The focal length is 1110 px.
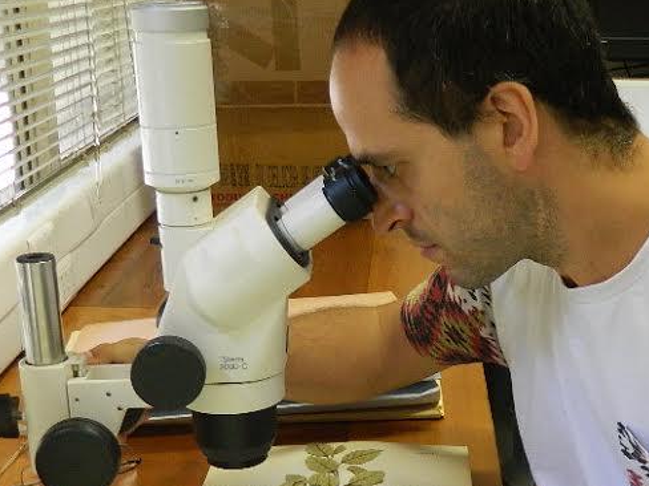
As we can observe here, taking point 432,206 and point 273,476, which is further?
point 273,476

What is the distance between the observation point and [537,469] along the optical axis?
1116 mm

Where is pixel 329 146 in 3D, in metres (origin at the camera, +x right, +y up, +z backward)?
(0.01, 0.19, -2.19)

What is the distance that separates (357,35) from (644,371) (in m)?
0.38

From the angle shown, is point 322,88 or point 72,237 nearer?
point 72,237

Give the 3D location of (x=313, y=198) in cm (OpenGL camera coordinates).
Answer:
(-1, 3, -89)

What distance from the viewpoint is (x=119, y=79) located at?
2.43m

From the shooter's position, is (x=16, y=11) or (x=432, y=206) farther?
(x=16, y=11)

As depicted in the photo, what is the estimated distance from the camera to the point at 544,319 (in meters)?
1.08

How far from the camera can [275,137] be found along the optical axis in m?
2.19

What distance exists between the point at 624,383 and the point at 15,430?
0.53 meters

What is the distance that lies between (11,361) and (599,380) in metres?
0.84

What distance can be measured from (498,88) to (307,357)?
454 millimetres

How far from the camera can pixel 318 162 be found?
2.20 m

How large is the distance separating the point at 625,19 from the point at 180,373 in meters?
2.34

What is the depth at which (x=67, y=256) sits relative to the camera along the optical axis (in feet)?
5.84

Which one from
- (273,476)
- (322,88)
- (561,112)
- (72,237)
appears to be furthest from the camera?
(322,88)

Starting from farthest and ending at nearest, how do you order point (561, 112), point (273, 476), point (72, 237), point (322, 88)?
point (322, 88) > point (72, 237) > point (273, 476) > point (561, 112)

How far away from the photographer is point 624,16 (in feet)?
9.60

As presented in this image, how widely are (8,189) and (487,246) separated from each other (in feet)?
3.36

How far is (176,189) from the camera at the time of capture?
43.3 inches

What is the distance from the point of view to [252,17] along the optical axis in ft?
7.02

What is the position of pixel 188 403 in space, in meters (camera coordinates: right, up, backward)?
(-0.11, -0.13, -0.90)
